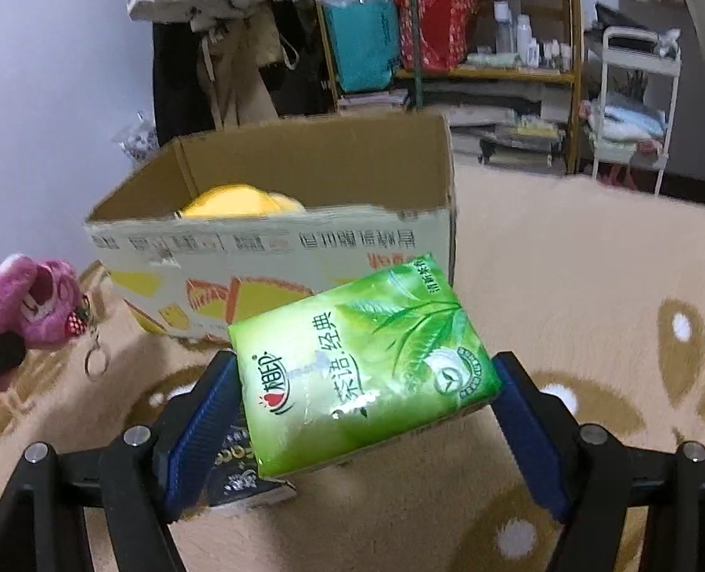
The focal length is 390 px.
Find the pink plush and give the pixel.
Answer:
[36,303]

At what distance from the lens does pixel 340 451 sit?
0.320 ft

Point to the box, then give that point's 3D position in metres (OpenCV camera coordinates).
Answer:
[267, 246], at (-0.044, -0.020, 0.196)

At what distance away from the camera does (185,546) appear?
168mm

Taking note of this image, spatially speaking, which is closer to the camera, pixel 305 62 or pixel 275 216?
pixel 275 216

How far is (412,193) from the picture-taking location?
1.026ft

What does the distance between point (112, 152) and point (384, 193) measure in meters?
1.082

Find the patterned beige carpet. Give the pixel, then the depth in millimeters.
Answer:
(649,278), 251 millimeters

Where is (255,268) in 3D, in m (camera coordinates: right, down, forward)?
(-0.053, -0.009, 0.209)

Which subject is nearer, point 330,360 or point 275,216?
point 330,360

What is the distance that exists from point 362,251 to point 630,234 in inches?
11.10

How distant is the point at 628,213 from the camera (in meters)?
0.321

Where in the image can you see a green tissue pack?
(380, 334)

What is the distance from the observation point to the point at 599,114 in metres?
0.682

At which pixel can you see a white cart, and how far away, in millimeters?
[637, 90], 739 millimeters

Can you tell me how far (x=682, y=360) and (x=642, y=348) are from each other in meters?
0.035

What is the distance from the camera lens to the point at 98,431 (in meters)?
0.228

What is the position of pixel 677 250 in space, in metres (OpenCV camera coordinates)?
(0.304, -0.026, 0.267)

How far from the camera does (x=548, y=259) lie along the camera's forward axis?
292mm

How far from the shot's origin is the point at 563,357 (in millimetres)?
221

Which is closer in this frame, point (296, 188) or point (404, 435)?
point (404, 435)

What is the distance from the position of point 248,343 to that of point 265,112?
1058mm
